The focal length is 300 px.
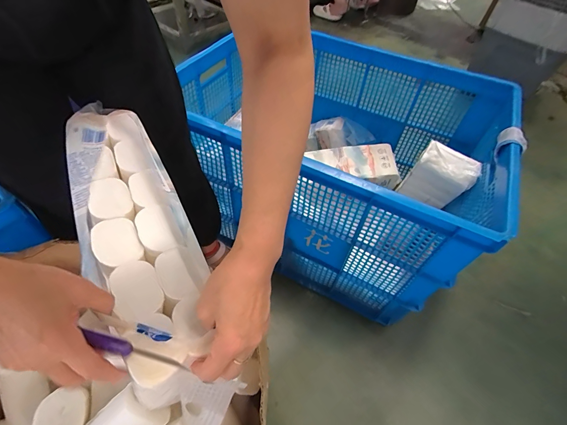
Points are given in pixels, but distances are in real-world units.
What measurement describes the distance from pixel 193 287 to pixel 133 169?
18.2 centimetres

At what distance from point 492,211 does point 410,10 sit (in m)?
1.699

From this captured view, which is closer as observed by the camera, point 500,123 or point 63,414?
point 63,414

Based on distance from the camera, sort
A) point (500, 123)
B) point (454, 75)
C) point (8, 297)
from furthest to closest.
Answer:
point (454, 75), point (500, 123), point (8, 297)

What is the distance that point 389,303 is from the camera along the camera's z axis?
29.98 inches

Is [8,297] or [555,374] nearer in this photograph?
[8,297]

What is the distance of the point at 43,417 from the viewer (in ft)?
1.123

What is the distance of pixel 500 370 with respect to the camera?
788 millimetres

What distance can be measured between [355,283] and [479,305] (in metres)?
0.417

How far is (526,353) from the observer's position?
801mm

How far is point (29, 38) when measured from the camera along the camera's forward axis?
336mm

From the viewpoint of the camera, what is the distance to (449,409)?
2.458ft

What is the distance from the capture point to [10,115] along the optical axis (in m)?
0.386

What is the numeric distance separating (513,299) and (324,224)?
67.0cm

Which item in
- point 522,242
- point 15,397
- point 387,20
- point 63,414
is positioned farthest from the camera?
point 387,20

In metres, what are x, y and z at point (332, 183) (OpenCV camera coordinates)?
(0.093, -0.055, 0.566)

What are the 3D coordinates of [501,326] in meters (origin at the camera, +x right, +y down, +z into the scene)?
(0.622, 0.325, 0.845)

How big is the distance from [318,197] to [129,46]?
16.09 inches

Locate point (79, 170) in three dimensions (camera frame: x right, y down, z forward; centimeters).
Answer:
(-24.6, -5.0, 35.8)

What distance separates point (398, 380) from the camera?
31.23 inches

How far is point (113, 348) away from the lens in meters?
0.259

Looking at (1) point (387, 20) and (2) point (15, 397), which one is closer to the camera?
(2) point (15, 397)

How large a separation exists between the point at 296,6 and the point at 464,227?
1.352 ft
